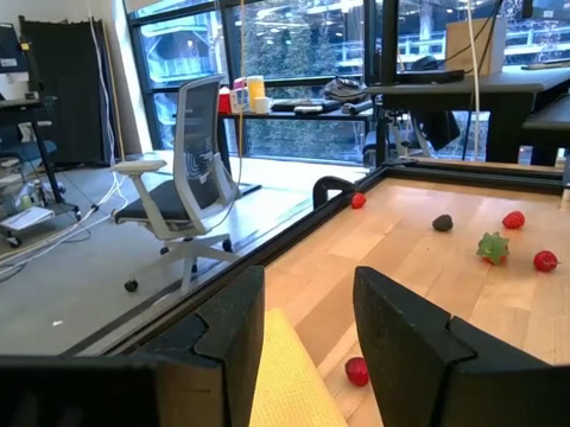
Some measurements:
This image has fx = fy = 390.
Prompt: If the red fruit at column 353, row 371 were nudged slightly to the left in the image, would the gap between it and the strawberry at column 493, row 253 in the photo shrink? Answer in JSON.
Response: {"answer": "no"}

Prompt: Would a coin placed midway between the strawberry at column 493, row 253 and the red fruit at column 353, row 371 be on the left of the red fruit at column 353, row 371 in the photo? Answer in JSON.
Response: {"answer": "no"}

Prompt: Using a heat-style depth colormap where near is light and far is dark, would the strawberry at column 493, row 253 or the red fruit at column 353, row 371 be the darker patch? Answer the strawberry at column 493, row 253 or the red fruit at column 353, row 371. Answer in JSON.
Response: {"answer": "the strawberry"}

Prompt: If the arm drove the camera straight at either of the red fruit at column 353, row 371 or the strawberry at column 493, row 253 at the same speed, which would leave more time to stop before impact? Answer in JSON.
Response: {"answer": "the strawberry"}

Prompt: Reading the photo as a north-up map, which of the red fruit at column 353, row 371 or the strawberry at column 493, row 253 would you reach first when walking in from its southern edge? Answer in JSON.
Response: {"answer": "the red fruit"}

